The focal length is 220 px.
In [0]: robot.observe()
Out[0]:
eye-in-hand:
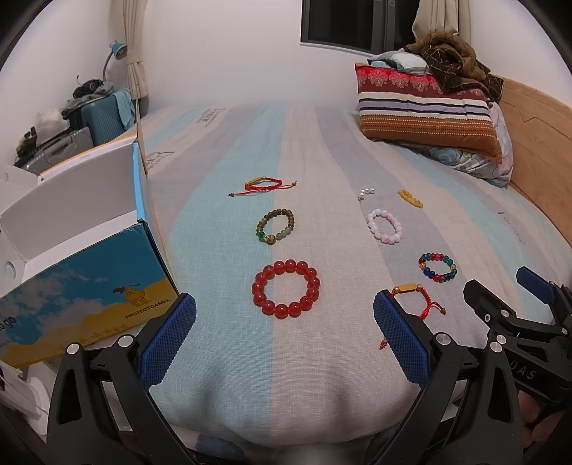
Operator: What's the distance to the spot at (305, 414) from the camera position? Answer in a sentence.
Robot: Its depth is about 14 cm.
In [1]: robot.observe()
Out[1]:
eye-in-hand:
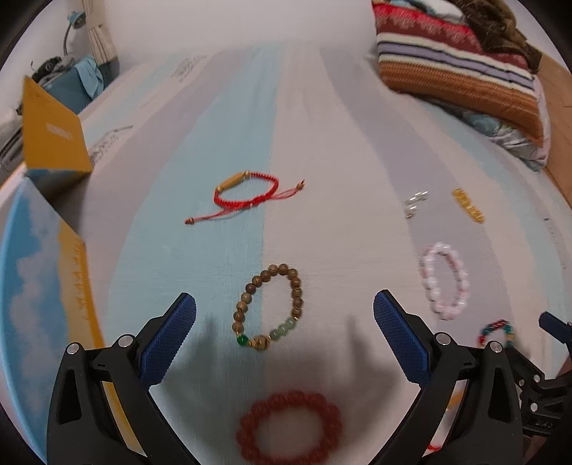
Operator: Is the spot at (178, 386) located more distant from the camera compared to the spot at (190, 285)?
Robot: Nope.
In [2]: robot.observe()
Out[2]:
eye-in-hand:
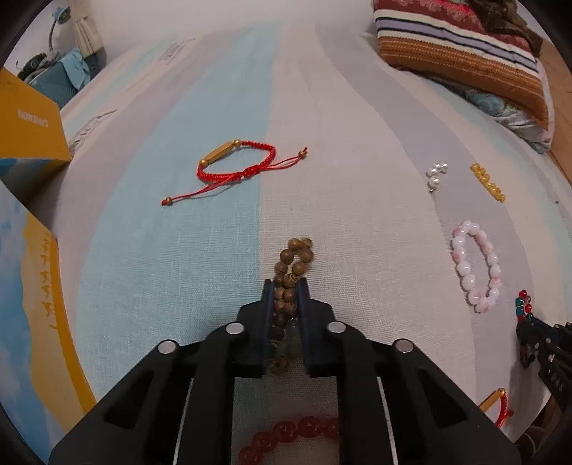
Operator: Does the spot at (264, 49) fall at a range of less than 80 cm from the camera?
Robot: Yep.
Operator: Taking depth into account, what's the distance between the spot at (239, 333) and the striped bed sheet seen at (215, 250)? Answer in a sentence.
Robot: It comes to 7 cm.
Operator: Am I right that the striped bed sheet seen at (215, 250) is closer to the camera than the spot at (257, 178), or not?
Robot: Yep.
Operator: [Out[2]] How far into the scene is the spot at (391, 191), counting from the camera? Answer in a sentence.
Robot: I'd say 17 cm.
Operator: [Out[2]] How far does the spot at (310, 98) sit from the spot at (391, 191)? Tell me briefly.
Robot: About 19 cm apart.
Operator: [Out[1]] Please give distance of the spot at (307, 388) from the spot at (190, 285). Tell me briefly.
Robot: approx 12 cm
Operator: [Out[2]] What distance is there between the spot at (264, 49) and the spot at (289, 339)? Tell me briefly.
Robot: About 68 cm, straight-line.
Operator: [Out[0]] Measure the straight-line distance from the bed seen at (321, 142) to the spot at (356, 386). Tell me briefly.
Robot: Estimated: 70 cm.
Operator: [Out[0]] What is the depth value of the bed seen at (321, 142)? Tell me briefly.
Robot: 69 cm from the camera.
